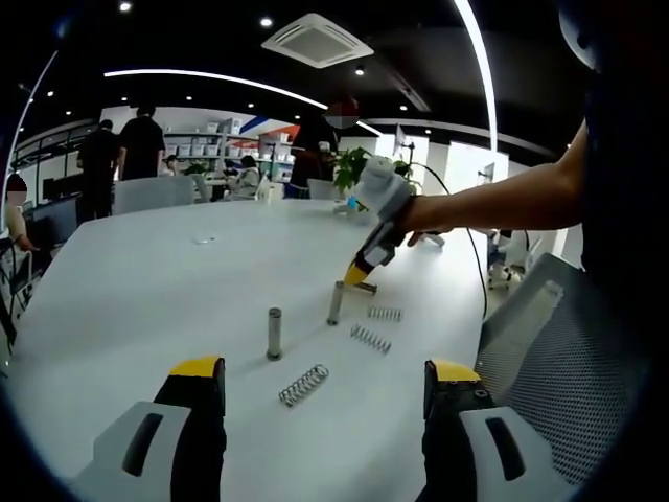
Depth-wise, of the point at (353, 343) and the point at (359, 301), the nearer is the point at (353, 343).
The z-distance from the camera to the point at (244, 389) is 16.5 cm.
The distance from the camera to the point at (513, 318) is 24.3 cm.
